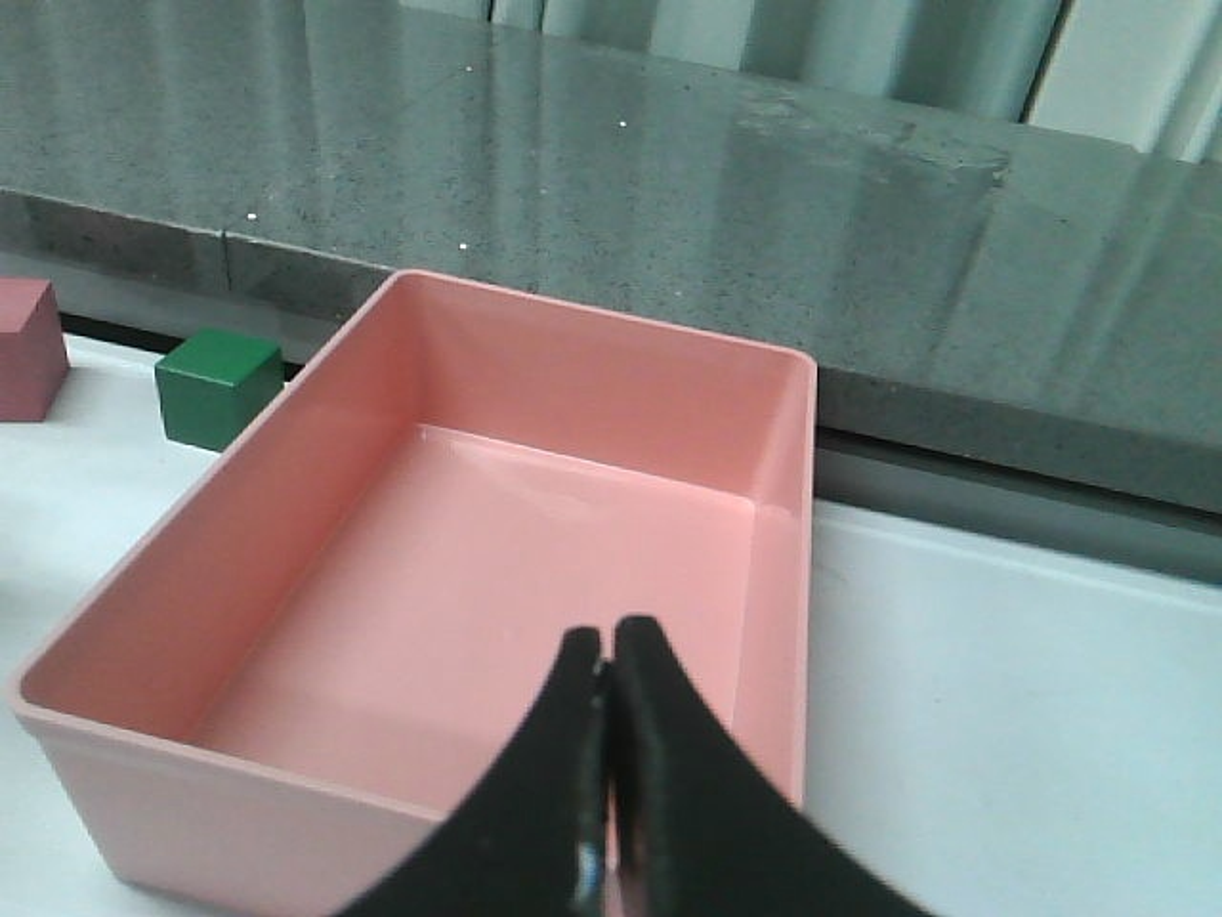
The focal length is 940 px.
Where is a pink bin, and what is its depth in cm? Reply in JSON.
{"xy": [594, 316], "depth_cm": 51.7}
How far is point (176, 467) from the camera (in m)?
0.528
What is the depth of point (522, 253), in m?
0.589
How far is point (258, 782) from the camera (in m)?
0.272
